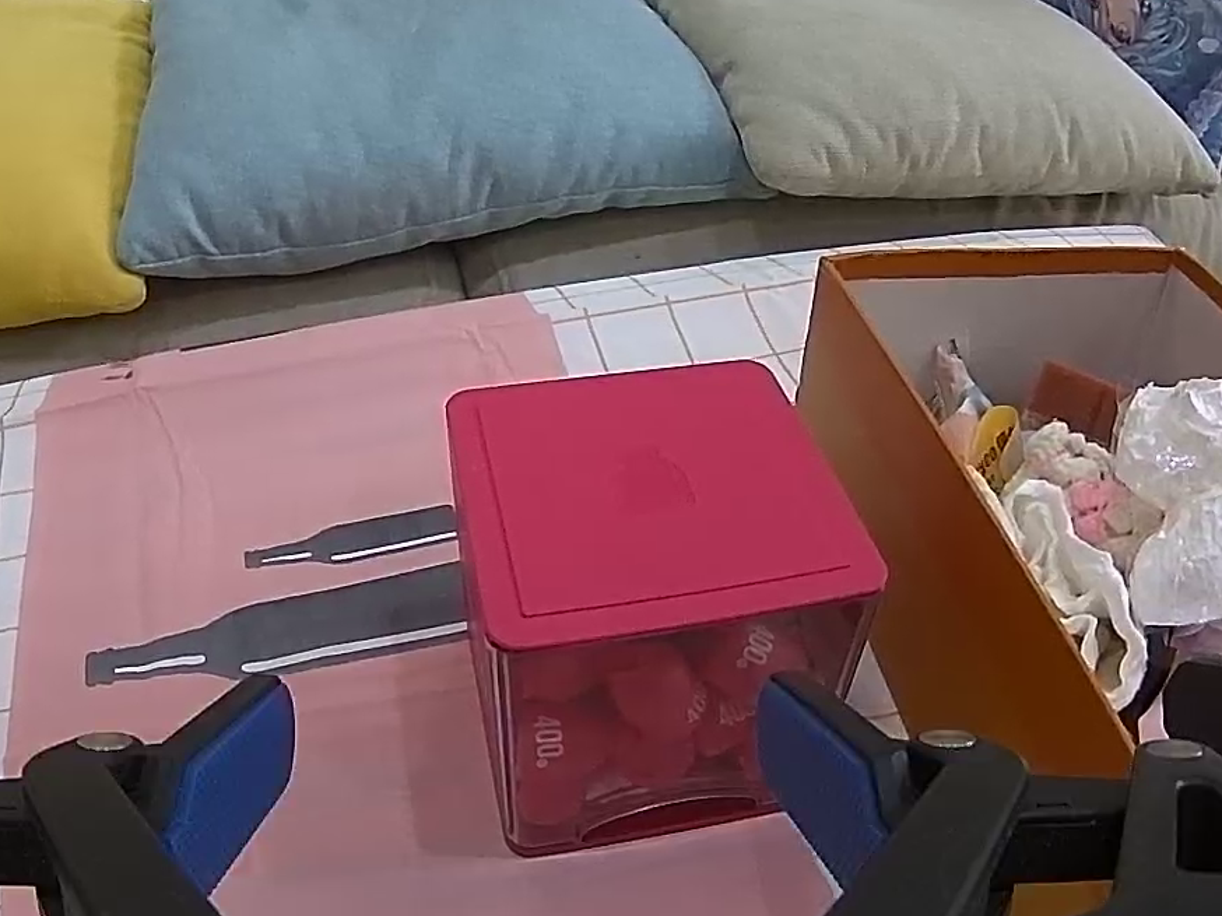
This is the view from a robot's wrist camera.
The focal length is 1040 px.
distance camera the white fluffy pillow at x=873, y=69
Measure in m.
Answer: It's about 0.68 meters away.
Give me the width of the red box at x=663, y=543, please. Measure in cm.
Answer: 12 centimeters, roughly.
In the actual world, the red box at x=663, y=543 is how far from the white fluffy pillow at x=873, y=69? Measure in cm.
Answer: They're about 52 centimeters apart.
